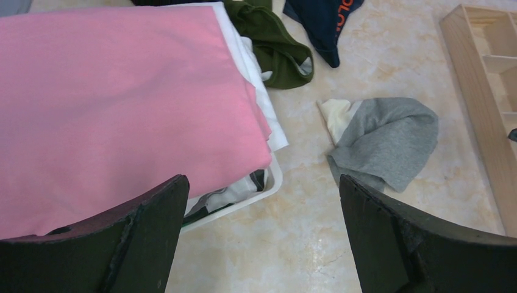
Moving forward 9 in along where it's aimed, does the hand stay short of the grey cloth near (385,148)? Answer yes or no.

no

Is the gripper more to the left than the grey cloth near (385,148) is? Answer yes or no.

yes

